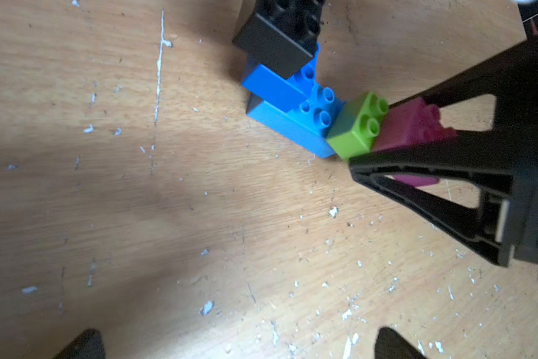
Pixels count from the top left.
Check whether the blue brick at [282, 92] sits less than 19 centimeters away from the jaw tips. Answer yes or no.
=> Yes.
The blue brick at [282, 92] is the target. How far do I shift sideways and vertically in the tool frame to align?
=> Right by 2.6 centimeters, up by 6.2 centimeters.
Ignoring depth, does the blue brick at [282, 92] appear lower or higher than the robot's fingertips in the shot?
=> Higher.
